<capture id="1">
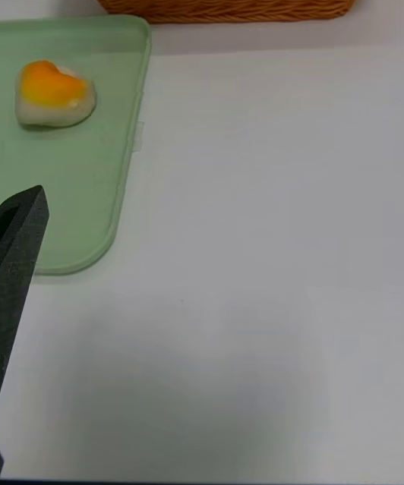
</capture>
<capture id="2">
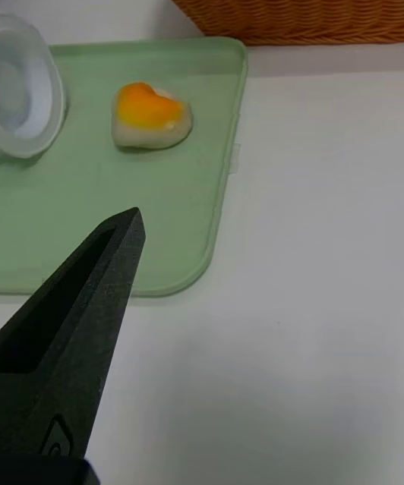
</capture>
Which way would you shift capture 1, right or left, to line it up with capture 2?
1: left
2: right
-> 2
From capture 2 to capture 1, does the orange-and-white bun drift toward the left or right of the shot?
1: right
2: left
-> 2
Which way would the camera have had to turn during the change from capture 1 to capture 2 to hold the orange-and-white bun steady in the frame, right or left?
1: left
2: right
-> 2
